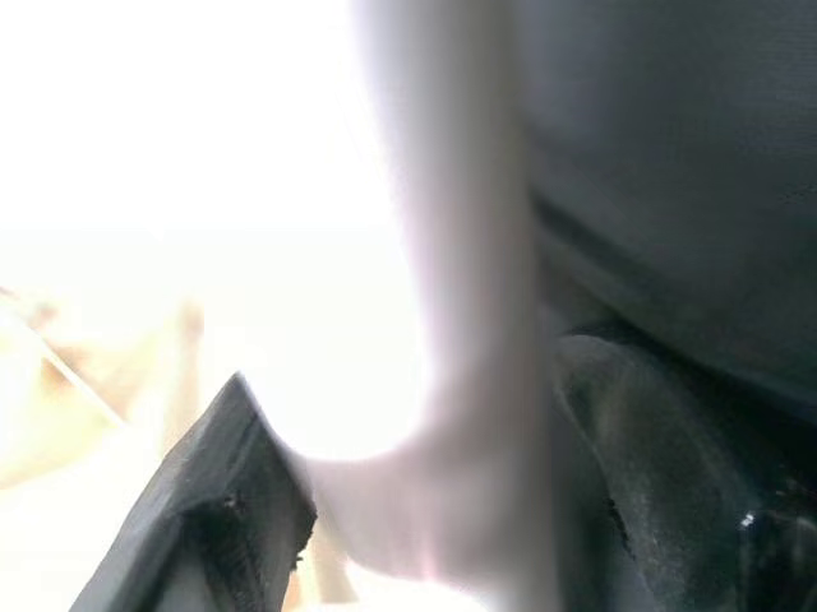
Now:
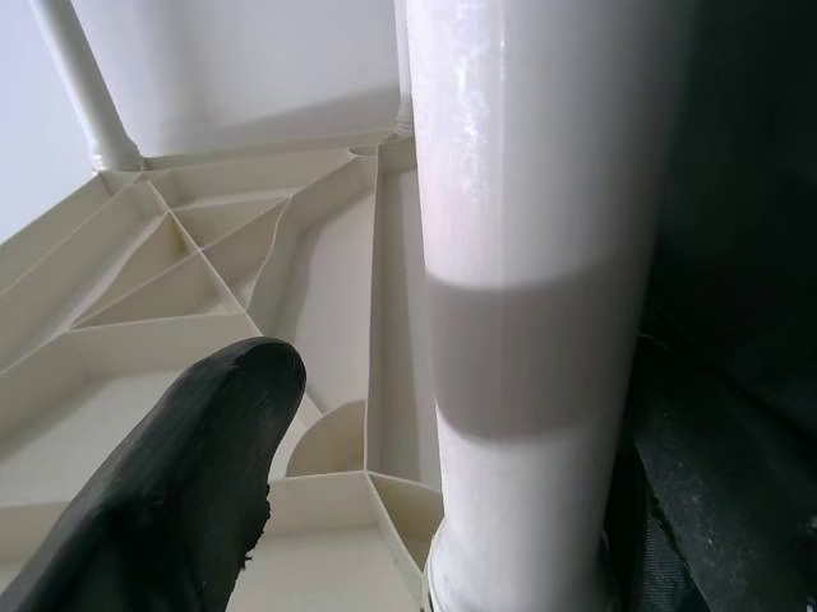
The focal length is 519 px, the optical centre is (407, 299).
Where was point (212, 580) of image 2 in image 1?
on the gripper
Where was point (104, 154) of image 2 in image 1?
out of view
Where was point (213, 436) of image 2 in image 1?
on the gripper
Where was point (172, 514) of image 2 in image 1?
on the gripper
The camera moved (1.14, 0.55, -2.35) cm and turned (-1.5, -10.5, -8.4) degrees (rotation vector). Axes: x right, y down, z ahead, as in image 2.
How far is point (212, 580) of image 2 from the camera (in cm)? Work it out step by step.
In image 1: it moves with the camera, so can't triangulate
Estimated depth ≈ 6.5 cm
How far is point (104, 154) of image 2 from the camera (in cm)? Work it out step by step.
In image 1: out of view, so can't triangulate
Estimated depth ≈ 58.0 cm
